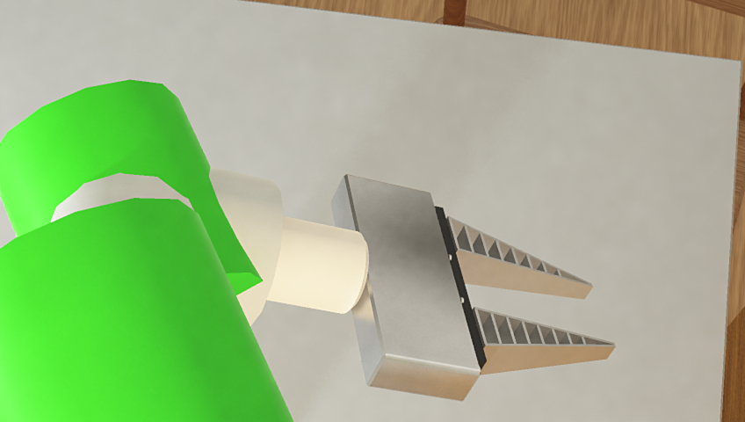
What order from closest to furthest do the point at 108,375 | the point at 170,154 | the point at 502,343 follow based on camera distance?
the point at 108,375 < the point at 170,154 < the point at 502,343

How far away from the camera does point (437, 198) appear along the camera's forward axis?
120.8 cm

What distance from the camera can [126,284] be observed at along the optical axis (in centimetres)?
49.3

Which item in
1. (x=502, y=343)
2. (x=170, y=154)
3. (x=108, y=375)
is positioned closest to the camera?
(x=108, y=375)

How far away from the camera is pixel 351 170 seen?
121.8 cm

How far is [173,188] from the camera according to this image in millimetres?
671

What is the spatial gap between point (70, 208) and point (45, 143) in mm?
49

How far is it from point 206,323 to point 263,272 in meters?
0.195

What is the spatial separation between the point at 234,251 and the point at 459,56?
61.7 centimetres

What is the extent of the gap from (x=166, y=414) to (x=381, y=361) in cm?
23.6

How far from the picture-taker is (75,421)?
0.475 m

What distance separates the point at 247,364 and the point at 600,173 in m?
0.755

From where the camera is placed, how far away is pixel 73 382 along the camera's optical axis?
0.478 metres

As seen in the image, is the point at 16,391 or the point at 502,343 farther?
the point at 502,343

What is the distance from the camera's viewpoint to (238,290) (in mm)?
692

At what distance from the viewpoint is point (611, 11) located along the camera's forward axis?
2317mm

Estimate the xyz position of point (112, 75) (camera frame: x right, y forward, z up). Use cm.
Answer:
(-23.4, 125.3, 12.2)

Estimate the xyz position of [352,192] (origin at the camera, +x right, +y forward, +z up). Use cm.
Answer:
(-1.1, 78.8, 1.0)

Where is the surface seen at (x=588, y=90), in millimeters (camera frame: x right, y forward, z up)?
(192, 1241, 107)

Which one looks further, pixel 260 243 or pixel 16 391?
pixel 260 243

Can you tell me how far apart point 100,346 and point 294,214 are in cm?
72.5

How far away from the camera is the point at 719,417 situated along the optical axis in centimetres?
113.8

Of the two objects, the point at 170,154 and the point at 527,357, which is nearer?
the point at 170,154
